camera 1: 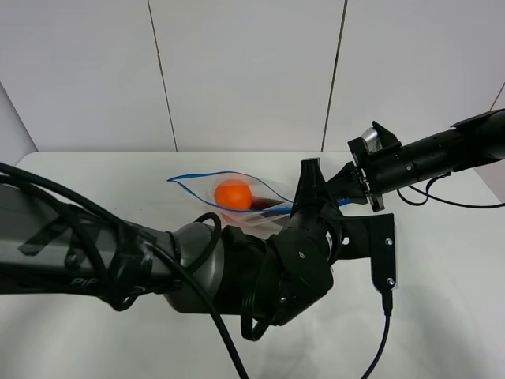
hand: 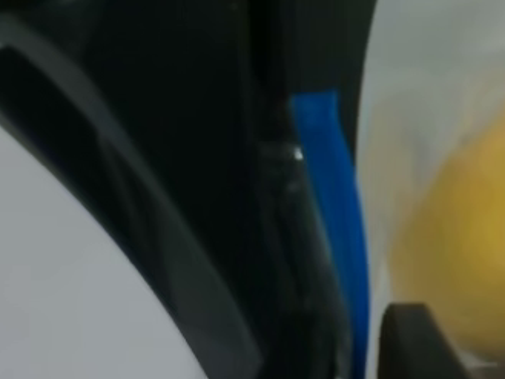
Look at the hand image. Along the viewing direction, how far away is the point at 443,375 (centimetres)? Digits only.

10.0

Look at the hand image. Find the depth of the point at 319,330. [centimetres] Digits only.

11.2

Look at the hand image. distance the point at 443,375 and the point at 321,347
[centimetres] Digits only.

1.5

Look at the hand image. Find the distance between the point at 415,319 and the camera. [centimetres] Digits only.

11.4

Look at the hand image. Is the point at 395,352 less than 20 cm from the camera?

Yes.

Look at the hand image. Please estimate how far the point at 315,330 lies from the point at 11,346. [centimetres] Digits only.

35.1

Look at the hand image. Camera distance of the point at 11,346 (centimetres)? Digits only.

43.9

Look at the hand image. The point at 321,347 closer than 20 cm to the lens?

Yes.

